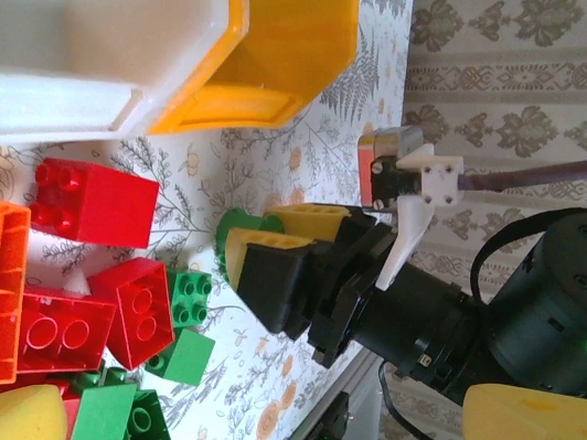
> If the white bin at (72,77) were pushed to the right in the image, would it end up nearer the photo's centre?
Yes
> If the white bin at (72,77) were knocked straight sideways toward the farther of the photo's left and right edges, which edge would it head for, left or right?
Right
